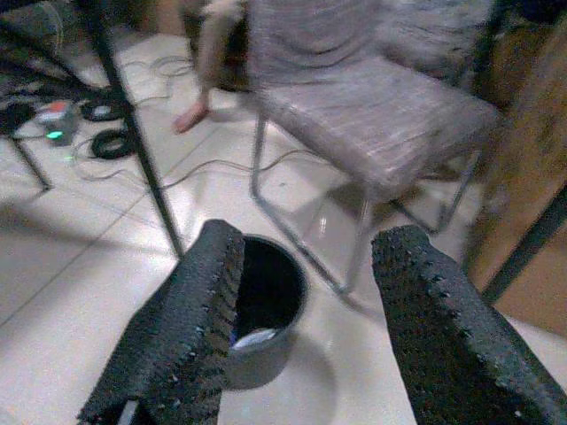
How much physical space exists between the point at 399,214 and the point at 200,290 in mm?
1071

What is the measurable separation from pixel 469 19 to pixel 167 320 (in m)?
1.307

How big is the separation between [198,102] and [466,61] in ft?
3.050

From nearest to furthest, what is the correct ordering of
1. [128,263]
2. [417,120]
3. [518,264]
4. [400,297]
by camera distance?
[400,297] → [518,264] → [417,120] → [128,263]

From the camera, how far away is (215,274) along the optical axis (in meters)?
0.073

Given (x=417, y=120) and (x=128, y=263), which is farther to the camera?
(x=128, y=263)

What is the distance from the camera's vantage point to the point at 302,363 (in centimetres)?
78.0

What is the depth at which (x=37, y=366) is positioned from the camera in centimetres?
77.4

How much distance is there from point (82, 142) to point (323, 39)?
3.197 ft

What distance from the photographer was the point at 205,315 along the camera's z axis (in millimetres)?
64

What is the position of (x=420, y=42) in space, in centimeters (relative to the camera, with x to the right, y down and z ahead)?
(36.6, -44.6, 96.9)

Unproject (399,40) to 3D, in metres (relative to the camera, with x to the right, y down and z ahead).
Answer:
(0.314, -0.462, 0.987)

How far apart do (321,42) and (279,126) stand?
23.4 cm

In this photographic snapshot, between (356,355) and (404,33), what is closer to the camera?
(356,355)

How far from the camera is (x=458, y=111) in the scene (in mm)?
737

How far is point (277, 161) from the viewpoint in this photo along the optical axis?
1242 mm

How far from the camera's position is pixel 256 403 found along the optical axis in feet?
2.380

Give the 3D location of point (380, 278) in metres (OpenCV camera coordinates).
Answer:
(0.027, 0.020, 0.100)

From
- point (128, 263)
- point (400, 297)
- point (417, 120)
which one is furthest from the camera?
point (128, 263)

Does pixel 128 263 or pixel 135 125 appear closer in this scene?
pixel 135 125

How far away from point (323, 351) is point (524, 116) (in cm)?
76.3

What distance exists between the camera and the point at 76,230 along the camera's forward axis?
1.027m

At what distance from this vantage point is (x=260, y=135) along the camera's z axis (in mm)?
929
